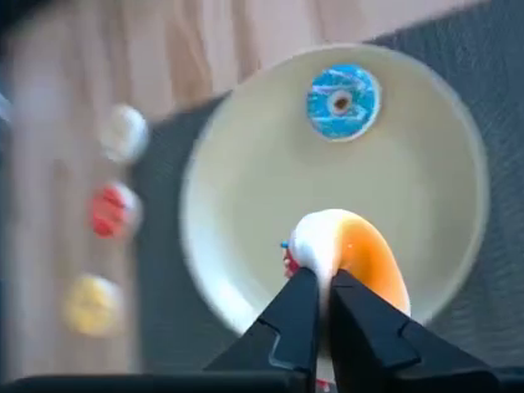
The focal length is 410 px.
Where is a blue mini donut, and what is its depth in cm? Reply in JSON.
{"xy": [344, 98], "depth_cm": 26.1}
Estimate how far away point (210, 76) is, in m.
0.34
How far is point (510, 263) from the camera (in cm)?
22.6
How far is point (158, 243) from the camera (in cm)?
33.8
